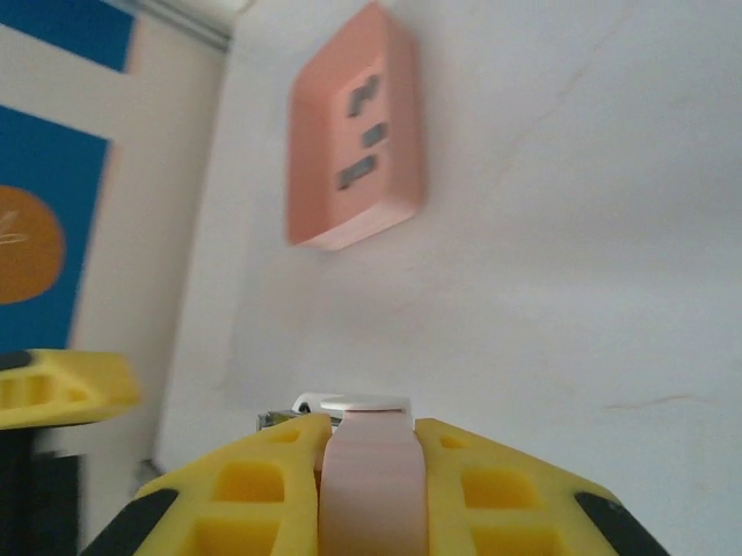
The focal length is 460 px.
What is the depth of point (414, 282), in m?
0.327
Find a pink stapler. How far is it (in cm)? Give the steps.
Location: (369, 488)
Endpoints: (321, 475), (425, 473)
Apparent span = √((425 - 321)² + (475 - 473)²) = 104 px
True span ≈ 1.5 cm
Distance from the camera = focal length · true span / apparent span = 460 · 1.5 / 104 = 6.6 cm
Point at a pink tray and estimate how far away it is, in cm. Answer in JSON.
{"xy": [394, 70], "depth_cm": 33.5}
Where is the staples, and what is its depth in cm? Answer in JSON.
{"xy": [375, 134], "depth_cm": 38.3}
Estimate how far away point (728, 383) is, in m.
0.182
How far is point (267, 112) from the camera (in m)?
0.582
